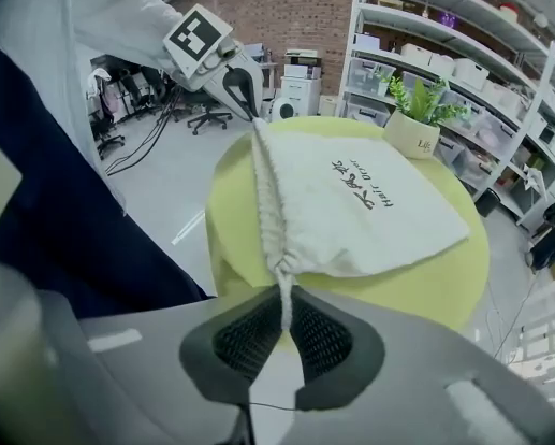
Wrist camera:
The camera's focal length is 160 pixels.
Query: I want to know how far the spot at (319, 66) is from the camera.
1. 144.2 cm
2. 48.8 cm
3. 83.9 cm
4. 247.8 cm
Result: 1. 144.2 cm
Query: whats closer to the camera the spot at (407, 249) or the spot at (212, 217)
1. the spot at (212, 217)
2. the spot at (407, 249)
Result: 2. the spot at (407, 249)
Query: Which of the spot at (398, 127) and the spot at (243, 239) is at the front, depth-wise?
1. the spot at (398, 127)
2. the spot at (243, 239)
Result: 2. the spot at (243, 239)
